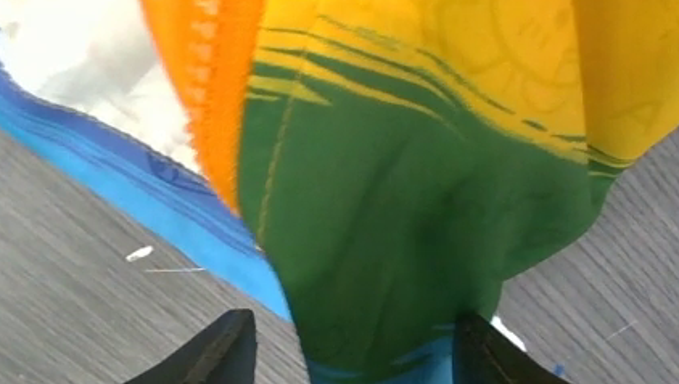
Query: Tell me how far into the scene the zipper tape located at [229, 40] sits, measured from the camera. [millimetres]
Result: 97 millimetres
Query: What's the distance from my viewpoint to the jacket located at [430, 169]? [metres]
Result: 0.109 metres
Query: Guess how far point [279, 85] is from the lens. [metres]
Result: 0.099 metres
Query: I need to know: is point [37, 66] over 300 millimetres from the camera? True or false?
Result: false
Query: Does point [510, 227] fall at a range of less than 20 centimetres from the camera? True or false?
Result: true
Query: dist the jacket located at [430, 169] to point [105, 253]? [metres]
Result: 0.108 metres
